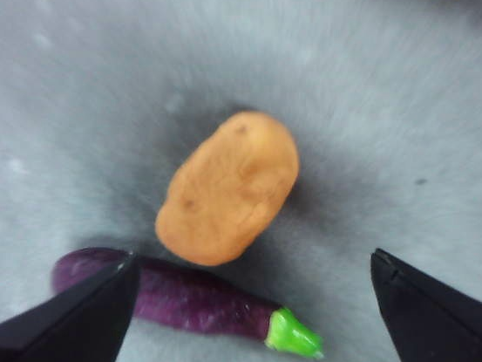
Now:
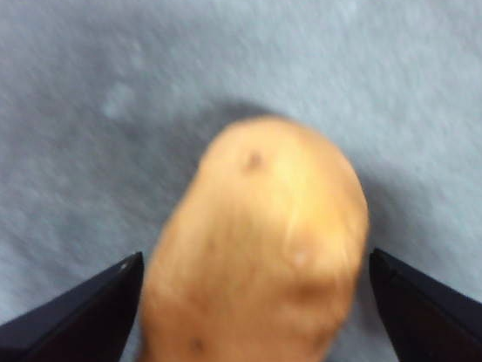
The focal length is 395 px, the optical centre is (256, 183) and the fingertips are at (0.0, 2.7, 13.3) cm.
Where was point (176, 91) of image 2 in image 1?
[207, 98]
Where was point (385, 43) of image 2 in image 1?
[325, 74]
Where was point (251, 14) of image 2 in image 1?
[252, 57]
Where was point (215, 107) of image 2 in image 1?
[228, 108]
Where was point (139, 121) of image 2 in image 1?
[184, 114]
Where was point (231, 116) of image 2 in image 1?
[237, 113]
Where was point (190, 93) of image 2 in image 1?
[215, 100]
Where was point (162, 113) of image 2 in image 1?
[198, 110]
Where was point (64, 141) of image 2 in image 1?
[142, 123]
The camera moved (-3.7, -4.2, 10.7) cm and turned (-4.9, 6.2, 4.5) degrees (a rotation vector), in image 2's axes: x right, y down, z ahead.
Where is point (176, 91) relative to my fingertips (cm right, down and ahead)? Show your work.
In image 1: (207, 98)
Lens distortion: small
With the camera's turn undone = (207, 98) rotated by (4.9, -6.2, -4.5) degrees = (153, 66)
Disparity in y = 66 − 91 = -25 px
Pixels from centre = 66 − 183 = -117 px
Depth = (focal length × move down − pixels from centre × move ahead) / disparity = (395 × (-4.2) − (-117) × 10.7) / (-25) = (-1659 − (-1251.9)) / (-25) = -407.1 / (-25) = 16.3 cm
Right of the camera = (x − centre x) × depth / focal length = (176 − 256) × 16.3 / 395 = -3.3 cm
Down from the camera = (y − centre y) × depth / focal length = (91 − 183) × 16.3 / 395 = -3.8 cm
Offset = (right, down, depth) − fingertips = (-3.3, -3.8, 16.3) − (0.0, 2.7, 13.3) = (-3.3, -6.5, 3.0) cm
Between the fingers? no
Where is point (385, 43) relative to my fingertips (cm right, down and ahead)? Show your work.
In image 1: (325, 74)
Lens distortion: small
With the camera's turn undone = (325, 74) rotated by (4.9, -6.2, -4.5) degrees = (273, 35)
Disparity in x = 273 − 385 = -112 px
Pixels from centre = 273 − 256 = 17 px
Depth = (focal length × move right − pixels from centre × move ahead) / disparity = (395 × (-3.7) − 17 × 10.7) / (-112) = (-1461.5 − 181.9) / (-112) = -1643.4 / (-112) = 14.7 cm
Right of the camera = (x − centre x) × depth / focal length = (385 − 256) × 14.7 / 395 = 4.8 cm
Down from the camera = (y − centre y) × depth / focal length = (43 − 183) × 14.7 / 395 = -5.2 cm
Offset = (right, down, depth) − fingertips = (4.8, -5.2, 14.7) − (0.0, 2.7, 13.3) = (4.8, -7.9, 1.4) cm
Between the fingers? no
